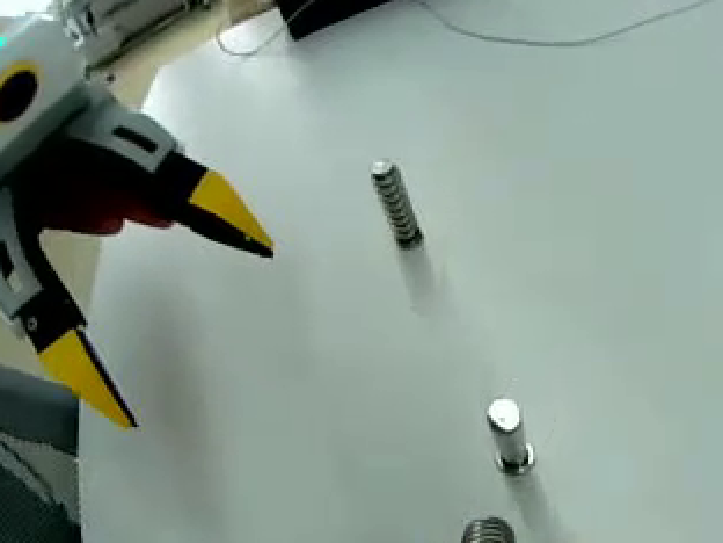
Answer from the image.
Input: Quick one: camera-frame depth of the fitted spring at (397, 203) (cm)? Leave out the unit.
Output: 25
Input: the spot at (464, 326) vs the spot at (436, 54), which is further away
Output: spot at (436, 54)
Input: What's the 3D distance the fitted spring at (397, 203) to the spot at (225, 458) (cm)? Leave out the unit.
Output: 16
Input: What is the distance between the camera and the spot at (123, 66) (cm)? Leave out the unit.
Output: 351
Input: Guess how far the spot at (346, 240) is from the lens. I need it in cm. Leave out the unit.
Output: 30
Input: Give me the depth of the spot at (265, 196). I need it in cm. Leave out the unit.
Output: 36
